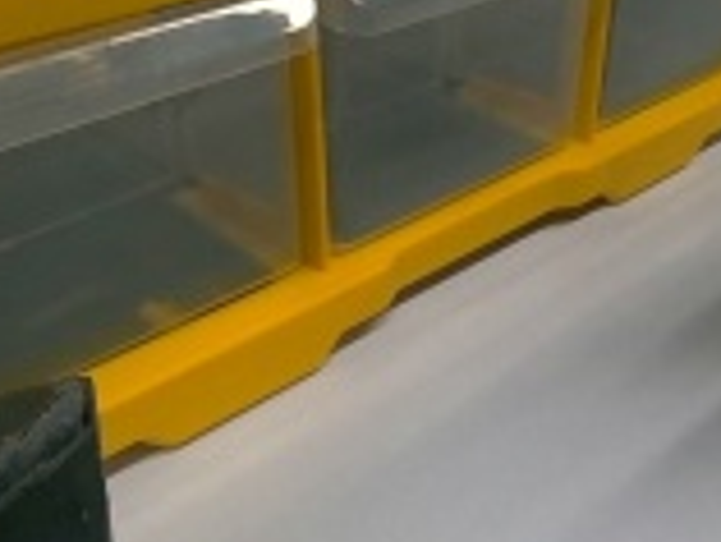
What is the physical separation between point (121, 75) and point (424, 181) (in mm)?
117

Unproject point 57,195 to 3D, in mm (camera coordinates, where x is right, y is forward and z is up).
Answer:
(-64, 226, 16)

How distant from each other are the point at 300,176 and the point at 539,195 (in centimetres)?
9.8

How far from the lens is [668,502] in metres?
0.239

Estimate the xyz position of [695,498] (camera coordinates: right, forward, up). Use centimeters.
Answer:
(8.5, 24.0, -5.7)

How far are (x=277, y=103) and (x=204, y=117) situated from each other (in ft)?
0.068

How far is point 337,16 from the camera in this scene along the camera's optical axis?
0.795 feet

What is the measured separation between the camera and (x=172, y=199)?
247 mm

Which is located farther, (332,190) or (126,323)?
(332,190)

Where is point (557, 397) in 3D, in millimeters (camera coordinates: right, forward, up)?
(56, 274, -35)

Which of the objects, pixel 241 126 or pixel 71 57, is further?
pixel 241 126

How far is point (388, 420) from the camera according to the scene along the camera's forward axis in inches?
10.56

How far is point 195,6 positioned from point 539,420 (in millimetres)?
134

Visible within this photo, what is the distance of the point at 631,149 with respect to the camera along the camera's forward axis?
35.2 centimetres

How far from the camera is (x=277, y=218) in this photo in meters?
0.271

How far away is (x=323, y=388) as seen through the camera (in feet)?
0.917

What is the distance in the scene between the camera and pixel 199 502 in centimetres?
24.5

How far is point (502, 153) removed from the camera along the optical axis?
0.326 m

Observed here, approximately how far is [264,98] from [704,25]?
215mm

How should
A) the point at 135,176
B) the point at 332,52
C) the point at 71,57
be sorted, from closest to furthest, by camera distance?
1. the point at 71,57
2. the point at 135,176
3. the point at 332,52

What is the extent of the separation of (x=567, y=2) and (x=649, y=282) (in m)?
0.093

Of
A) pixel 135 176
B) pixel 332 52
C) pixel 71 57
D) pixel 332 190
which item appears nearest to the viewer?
pixel 71 57
